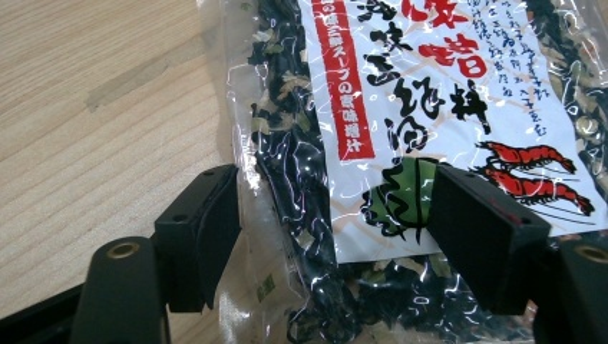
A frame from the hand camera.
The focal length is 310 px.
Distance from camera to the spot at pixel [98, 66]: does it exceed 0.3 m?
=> No
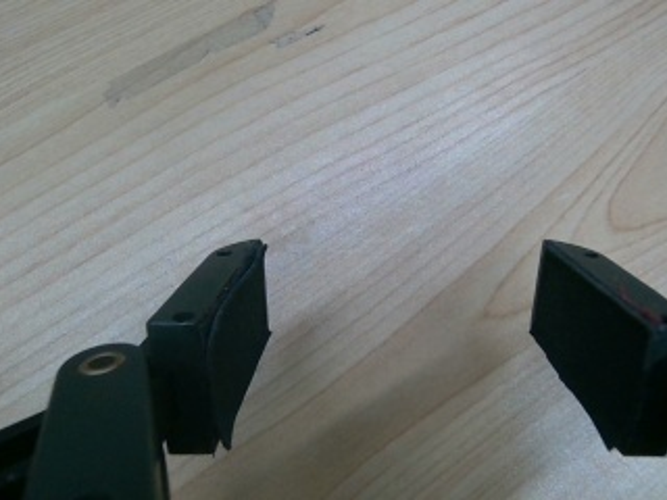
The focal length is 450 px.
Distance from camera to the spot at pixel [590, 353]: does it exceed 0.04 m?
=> Yes
